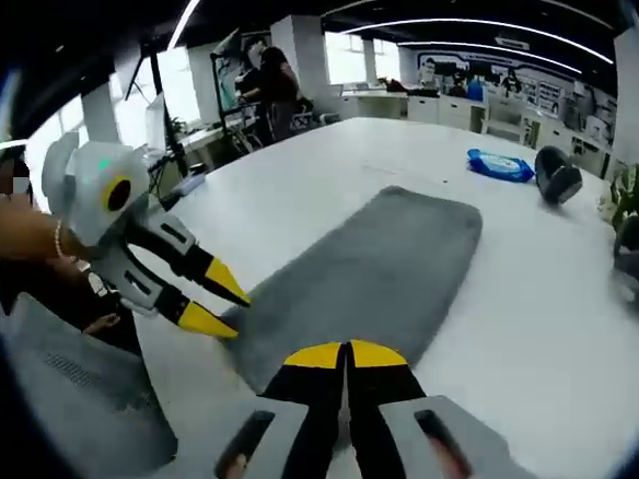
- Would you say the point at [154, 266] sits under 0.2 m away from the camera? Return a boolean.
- false
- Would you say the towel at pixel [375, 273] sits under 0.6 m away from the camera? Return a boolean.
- true
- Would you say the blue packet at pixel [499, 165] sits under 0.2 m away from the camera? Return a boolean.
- false
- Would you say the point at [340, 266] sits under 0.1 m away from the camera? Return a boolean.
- false
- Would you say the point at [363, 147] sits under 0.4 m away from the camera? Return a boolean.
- false
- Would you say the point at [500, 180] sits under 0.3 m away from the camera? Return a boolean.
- false
